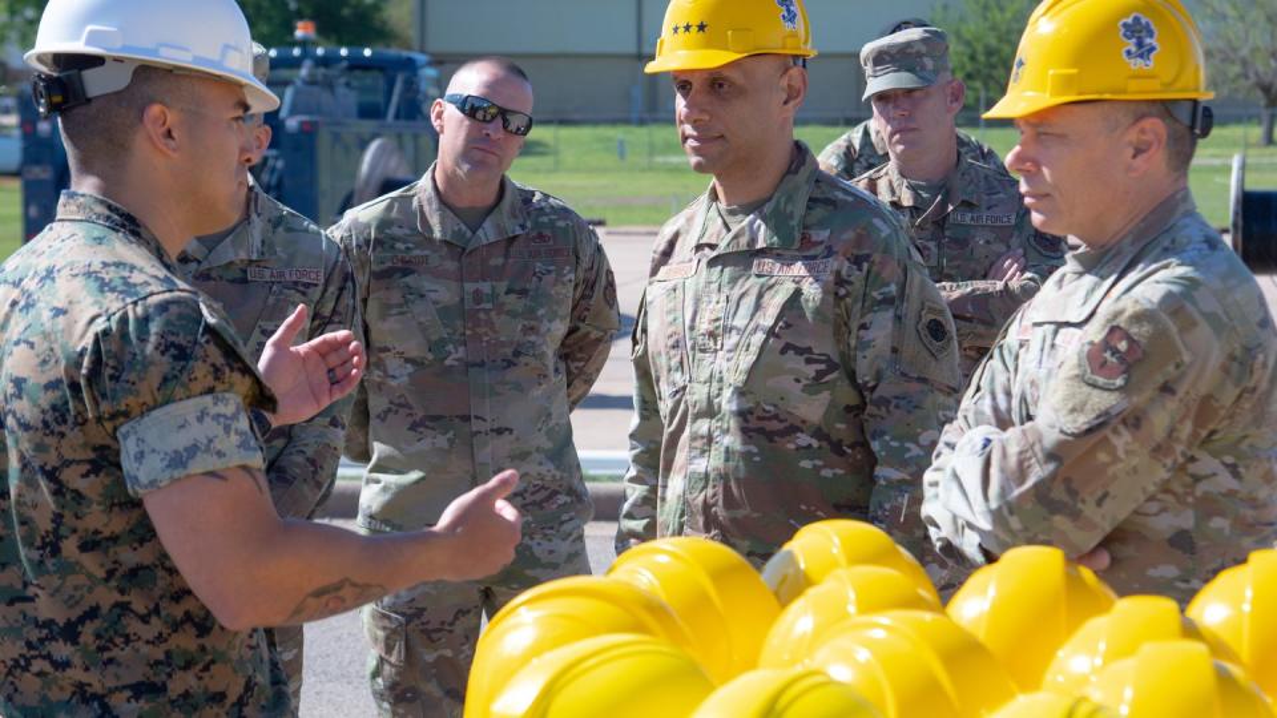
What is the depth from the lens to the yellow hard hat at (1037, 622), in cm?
222.9
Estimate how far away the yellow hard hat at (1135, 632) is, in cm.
209.4
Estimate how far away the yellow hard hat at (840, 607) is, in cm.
226.4
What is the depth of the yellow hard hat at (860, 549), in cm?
250.6
